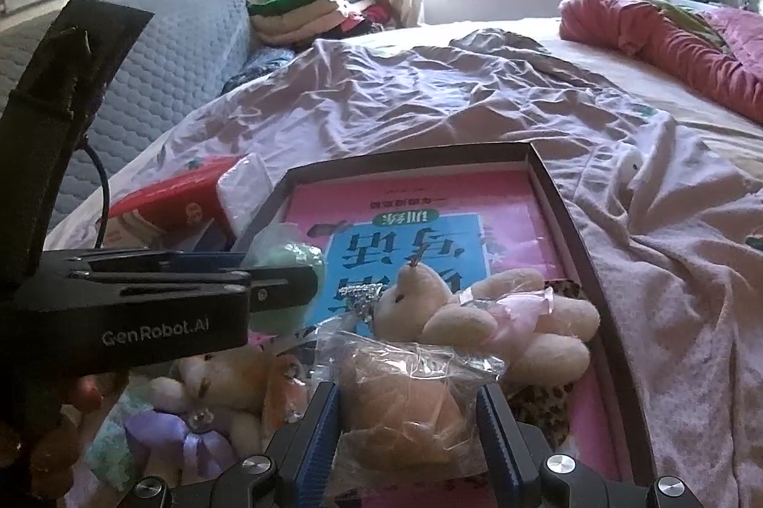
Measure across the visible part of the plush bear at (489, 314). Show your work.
Real size: about 8.5 cm
Endpoints: (395, 283), (586, 347)
Size in pixels = sqrt((586 - 395)^2 + (347 - 283)^2) = 201 px
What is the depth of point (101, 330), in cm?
7.1
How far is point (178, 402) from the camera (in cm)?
15.2
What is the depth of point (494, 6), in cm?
218.5
